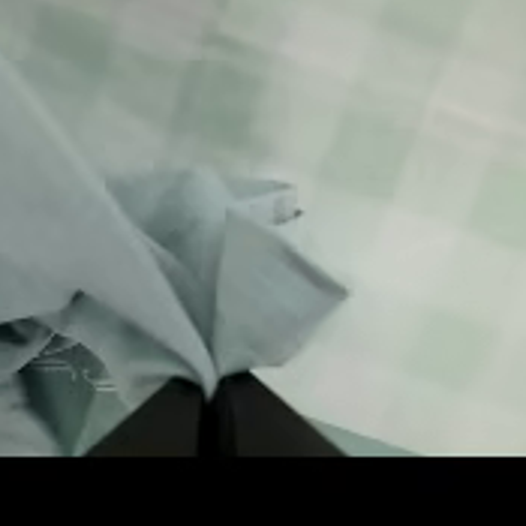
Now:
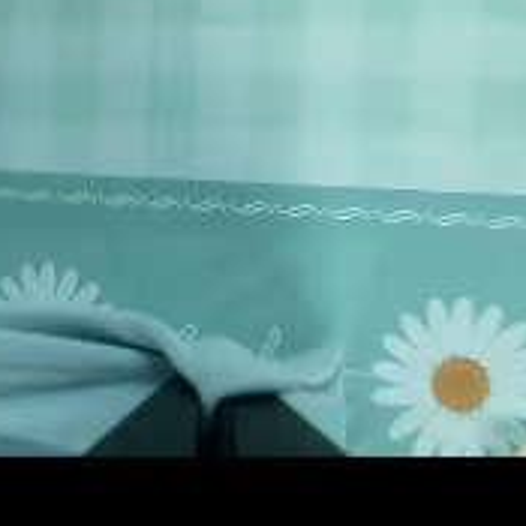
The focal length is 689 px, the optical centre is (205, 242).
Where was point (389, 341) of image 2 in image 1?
out of view
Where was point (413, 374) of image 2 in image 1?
out of view
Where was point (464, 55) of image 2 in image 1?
out of view
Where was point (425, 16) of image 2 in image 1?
out of view
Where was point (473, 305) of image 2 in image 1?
out of view
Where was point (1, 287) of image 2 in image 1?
out of view
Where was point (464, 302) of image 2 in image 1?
out of view
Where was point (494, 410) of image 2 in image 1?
out of view
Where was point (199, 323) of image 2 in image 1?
out of view
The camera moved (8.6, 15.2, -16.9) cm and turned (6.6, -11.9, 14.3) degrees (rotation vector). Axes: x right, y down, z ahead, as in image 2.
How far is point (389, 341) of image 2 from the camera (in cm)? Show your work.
Match in image 1: out of view, so can't triangulate
Depth ≈ 49.2 cm
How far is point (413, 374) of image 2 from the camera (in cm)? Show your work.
Match in image 1: out of view, so can't triangulate
Depth ≈ 48.8 cm
